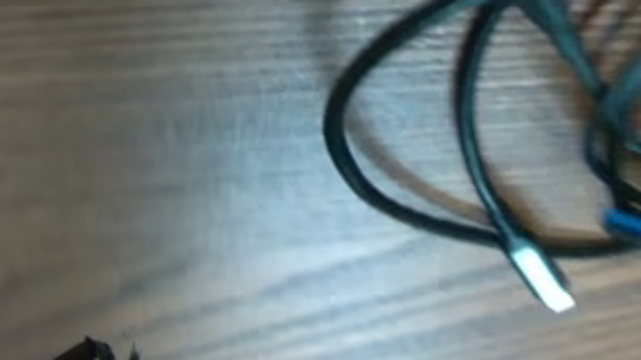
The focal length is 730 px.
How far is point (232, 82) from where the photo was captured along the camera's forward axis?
0.622ft

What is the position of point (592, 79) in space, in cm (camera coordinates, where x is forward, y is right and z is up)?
(19.0, 7.4, 2.7)

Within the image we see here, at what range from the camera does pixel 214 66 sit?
0.613 ft

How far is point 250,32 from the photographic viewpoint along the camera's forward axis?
0.181m

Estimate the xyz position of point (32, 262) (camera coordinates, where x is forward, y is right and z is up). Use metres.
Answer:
(0.221, -0.081, -0.023)

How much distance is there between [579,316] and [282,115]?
0.419 ft

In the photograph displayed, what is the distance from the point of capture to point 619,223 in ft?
0.718

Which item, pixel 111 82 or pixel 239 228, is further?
pixel 239 228

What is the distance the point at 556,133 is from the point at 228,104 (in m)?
0.092

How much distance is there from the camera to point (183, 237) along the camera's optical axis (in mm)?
218

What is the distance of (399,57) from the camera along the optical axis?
187 millimetres

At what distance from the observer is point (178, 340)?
0.243 metres

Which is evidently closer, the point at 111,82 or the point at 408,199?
the point at 111,82

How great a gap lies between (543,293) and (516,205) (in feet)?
0.113

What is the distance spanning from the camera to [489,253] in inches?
8.97

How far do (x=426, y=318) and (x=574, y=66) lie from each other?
99 millimetres

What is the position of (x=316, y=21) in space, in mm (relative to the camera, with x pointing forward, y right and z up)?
(180, -1, 39)

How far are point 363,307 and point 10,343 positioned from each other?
10.9 centimetres

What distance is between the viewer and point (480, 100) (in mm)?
195

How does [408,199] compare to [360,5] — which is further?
[408,199]

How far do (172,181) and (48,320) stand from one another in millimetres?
65
